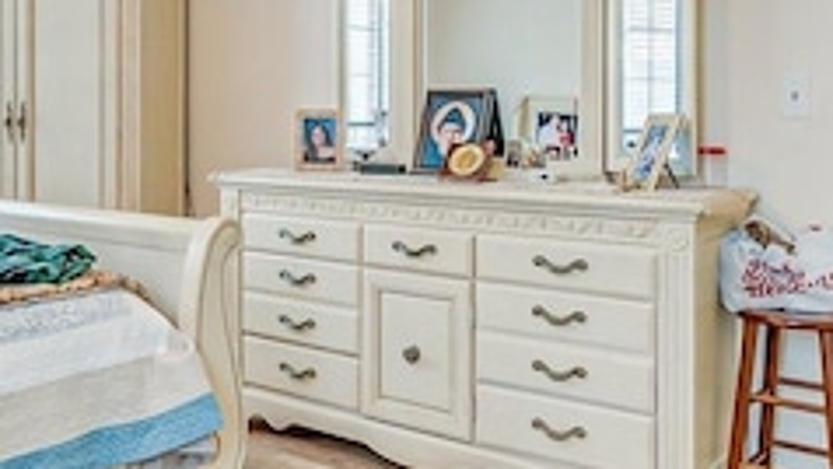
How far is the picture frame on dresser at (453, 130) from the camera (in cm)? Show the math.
Endpoints: (417, 140), (505, 140)
Physical size ≈ 29.9 cm
Size in pixels = 505 − 417 = 88 px
Focal length ≈ 1020 px
Depth = focal length × physical size / size in pixels = 1020 × 29.9 / 88 = 346.6 cm
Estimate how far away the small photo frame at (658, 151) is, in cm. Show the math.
Endpoints: (676, 113), (643, 189)
Physical size ≈ 24.0 cm
Size in pixels = √((676 − 643)² + (189 − 113)²) = 83 px
Depth = focal length × physical size / size in pixels = 1020 × 24.0 / 83 = 294.9 cm
